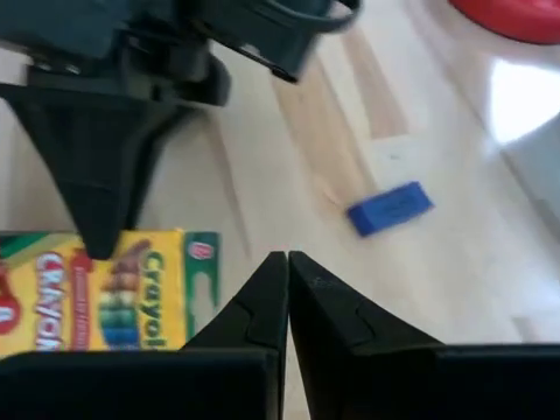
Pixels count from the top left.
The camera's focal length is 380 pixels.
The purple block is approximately 2.0 cm in width.
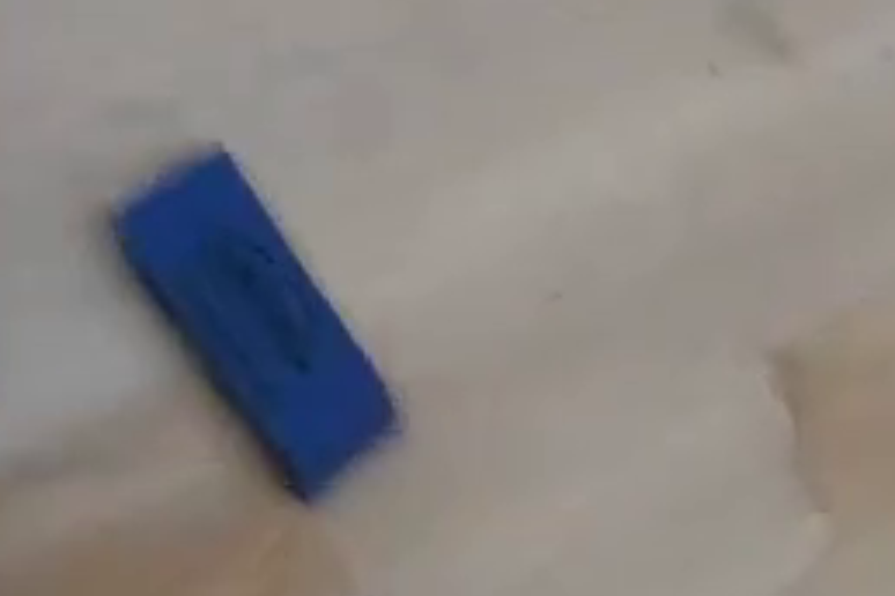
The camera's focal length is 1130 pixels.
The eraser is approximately 2.0 cm in width.
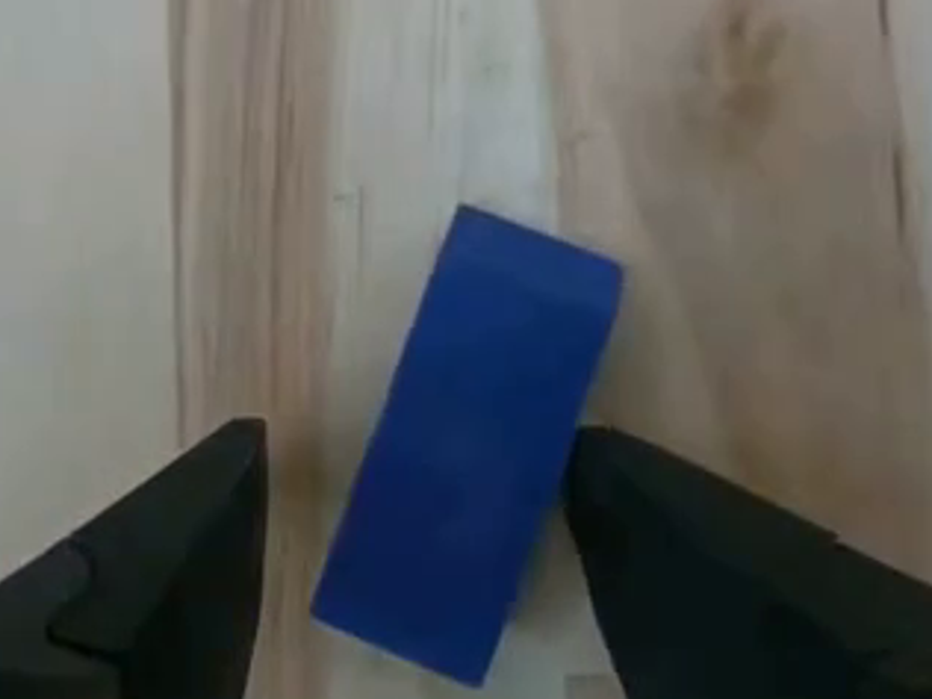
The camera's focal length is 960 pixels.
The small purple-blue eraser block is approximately 1.8 cm in width.
